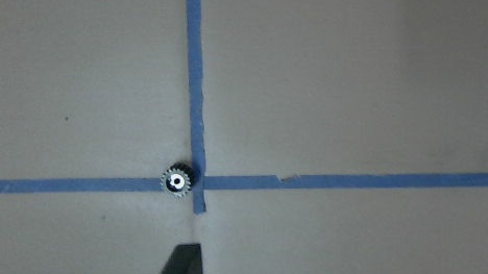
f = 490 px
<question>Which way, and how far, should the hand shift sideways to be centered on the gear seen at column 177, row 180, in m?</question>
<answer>About 0.105 metres left, I think.</answer>
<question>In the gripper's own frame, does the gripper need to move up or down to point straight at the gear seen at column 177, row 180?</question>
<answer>It's down in the gripper's frame.</answer>
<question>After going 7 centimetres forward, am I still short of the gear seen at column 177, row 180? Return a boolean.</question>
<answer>True</answer>
